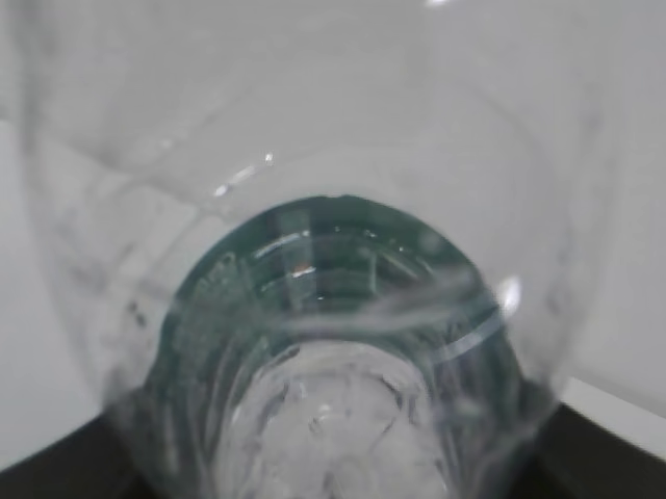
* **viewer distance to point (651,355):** 0.43 m
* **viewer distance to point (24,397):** 0.29 m
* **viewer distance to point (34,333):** 0.32 m
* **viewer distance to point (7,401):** 0.28 m
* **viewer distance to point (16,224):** 0.38 m
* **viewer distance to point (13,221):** 0.38 m
